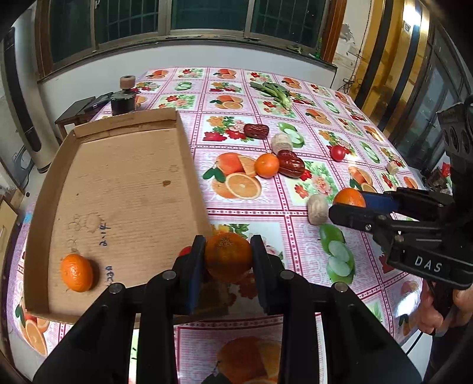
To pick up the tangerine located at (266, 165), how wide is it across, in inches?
1.3 in
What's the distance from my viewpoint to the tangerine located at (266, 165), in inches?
9.2 in
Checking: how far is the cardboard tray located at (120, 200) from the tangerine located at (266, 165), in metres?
0.190 m
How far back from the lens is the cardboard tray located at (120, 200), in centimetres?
19.3 cm
